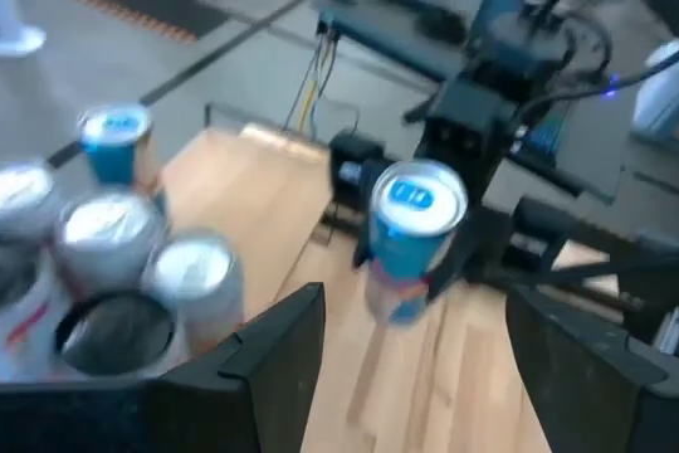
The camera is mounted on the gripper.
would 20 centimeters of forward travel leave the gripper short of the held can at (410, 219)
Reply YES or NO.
NO
